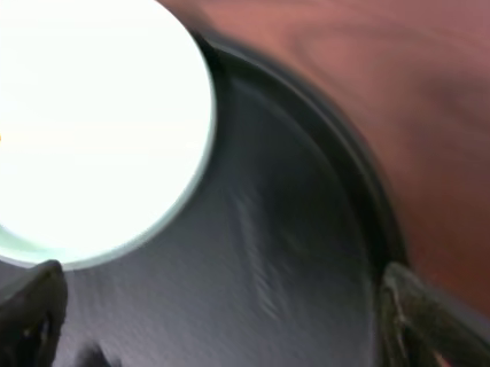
Operator question: is the round tray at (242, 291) to the gripper's left in this view? Answer: No
What is the projected distance from the fingertips to the round tray along the approach direction? In centimetres, please. A rough figure will do. Answer: 10 cm
